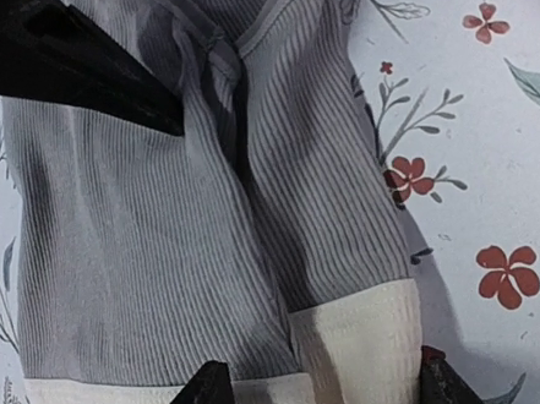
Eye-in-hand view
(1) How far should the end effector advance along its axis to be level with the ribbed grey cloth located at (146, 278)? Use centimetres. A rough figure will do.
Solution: 3
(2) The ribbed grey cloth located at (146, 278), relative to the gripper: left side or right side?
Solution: left
